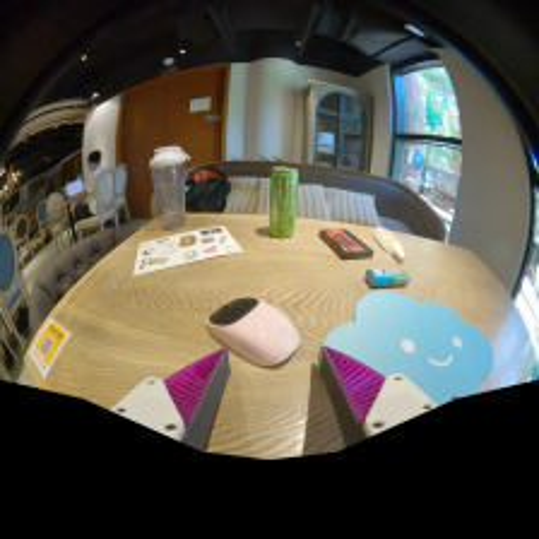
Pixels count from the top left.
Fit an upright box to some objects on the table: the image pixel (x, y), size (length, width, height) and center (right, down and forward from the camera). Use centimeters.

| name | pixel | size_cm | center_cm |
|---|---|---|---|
| pink computer mouse | [258, 330] | [9.5, 5.4, 3.3] | [-1.8, 6.5, 21.6] |

